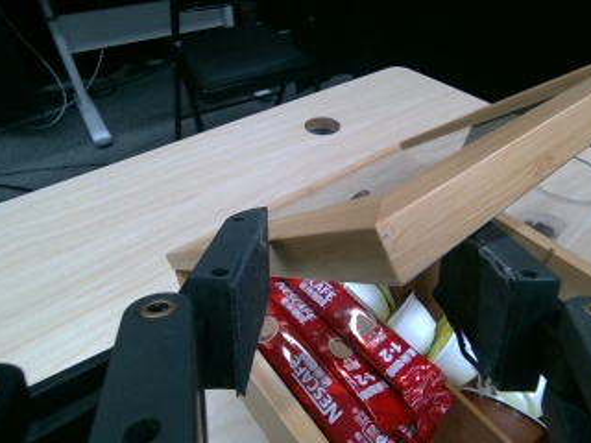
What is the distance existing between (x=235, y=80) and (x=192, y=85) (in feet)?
0.404

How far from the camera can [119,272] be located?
1.208ft

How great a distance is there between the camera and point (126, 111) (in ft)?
6.319

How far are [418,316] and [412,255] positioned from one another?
0.680 ft

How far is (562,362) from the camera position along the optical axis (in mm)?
63

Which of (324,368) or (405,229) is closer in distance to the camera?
(405,229)

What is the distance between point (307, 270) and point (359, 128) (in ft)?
1.566

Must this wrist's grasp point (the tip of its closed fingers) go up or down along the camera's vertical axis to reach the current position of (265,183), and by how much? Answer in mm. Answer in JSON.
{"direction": "up", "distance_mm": 50}

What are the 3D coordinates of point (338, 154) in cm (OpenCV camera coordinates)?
(5.5, -8.4, 50.0)

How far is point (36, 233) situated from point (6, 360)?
0.141 m

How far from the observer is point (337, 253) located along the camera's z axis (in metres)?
0.085

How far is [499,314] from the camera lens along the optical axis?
2.76 inches

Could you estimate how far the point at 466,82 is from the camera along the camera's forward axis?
3.893 feet

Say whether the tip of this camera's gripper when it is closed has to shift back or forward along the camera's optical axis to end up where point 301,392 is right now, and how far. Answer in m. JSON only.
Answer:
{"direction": "forward", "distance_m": 0.095}

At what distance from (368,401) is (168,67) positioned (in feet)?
7.901

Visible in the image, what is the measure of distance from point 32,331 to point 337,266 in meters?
0.330

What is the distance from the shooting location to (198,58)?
127.5 centimetres

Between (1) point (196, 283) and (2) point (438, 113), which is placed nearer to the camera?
(1) point (196, 283)

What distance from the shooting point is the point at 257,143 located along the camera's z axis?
0.522m

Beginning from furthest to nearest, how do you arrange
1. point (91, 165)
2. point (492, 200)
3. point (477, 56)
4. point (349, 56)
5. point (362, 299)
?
point (349, 56)
point (91, 165)
point (477, 56)
point (362, 299)
point (492, 200)

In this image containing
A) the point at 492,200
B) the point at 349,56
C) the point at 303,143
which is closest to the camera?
the point at 492,200

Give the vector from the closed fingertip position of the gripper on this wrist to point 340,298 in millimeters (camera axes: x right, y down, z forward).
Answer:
(10, 39, 130)

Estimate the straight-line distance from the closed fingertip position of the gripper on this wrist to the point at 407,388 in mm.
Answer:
123

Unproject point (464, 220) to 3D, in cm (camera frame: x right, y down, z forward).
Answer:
(3.4, 0.0, 7.7)

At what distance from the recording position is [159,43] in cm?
222.0

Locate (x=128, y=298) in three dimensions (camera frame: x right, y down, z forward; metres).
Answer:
(-0.140, 0.065, 0.347)

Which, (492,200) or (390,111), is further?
(390,111)
